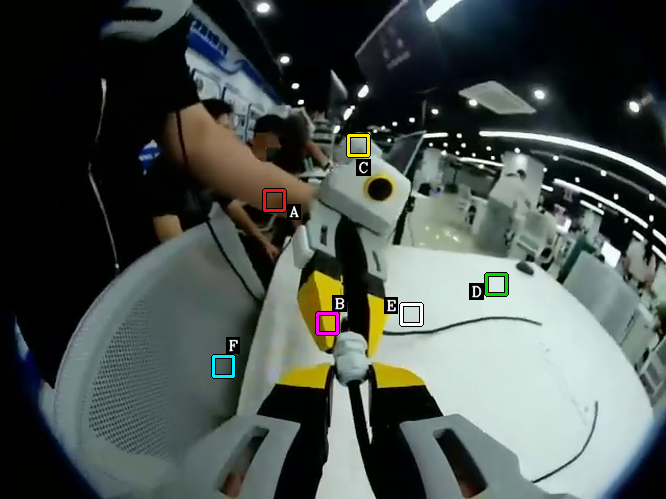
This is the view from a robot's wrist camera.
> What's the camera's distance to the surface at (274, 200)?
~28.7 cm
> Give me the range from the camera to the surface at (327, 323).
~12.6 cm
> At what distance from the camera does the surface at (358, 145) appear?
~19.9 cm
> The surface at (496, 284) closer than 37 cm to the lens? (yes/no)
no
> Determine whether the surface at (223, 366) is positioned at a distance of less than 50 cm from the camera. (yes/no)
yes
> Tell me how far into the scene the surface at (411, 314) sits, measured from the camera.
~42.2 cm
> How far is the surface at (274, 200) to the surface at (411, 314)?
~33.2 cm
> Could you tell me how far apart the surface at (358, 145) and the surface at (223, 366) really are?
~30.4 cm
